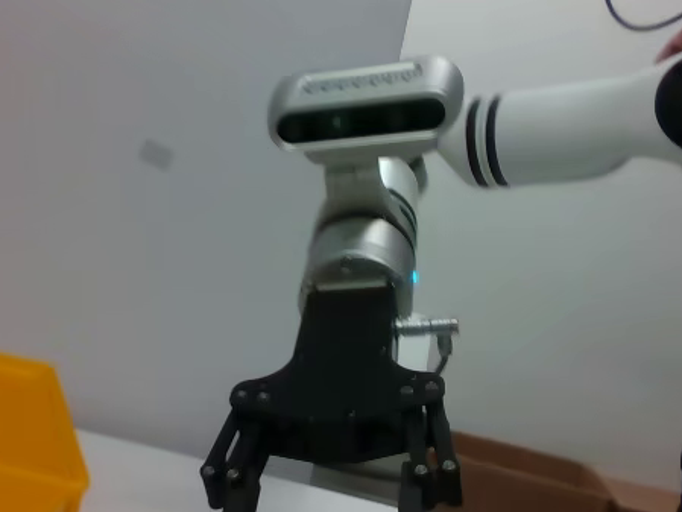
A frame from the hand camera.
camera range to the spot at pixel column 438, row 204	292.9 cm.
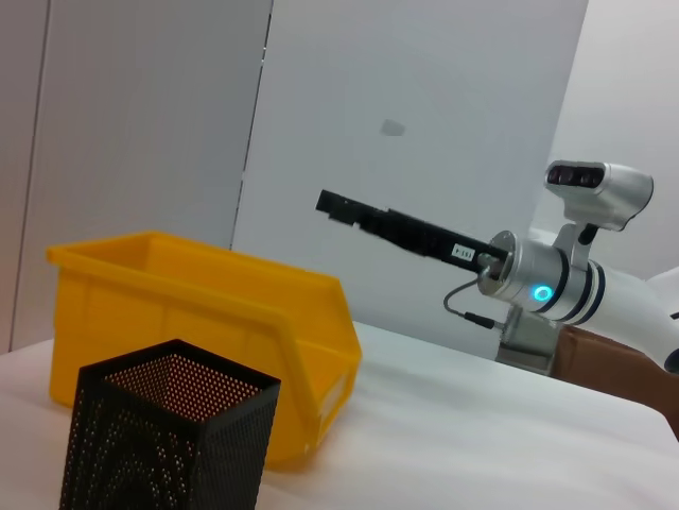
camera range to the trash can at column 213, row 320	43.8 cm.
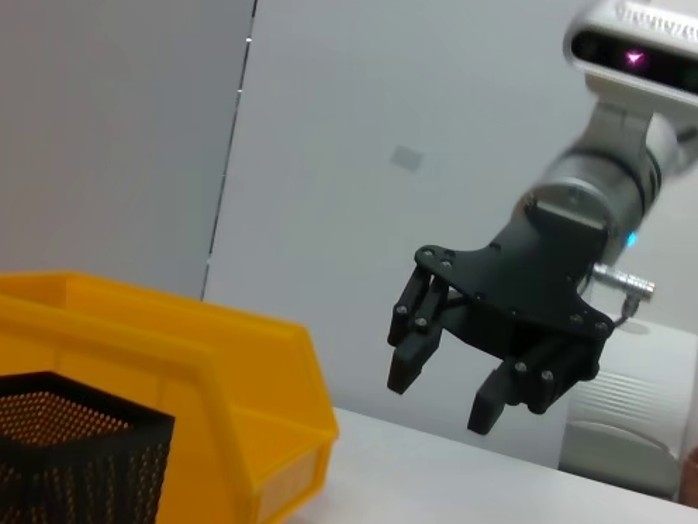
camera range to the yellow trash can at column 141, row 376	43.4 cm.
